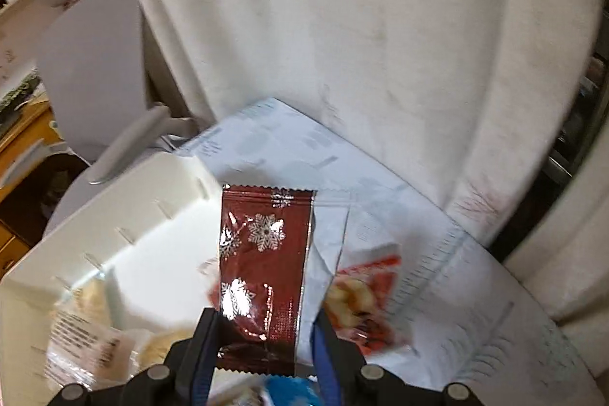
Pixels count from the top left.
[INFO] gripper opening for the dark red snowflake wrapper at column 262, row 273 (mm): 32
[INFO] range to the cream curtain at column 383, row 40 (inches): 8.4
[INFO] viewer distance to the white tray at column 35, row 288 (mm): 293
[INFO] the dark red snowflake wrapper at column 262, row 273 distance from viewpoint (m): 0.109
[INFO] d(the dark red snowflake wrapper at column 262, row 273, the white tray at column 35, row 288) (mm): 349
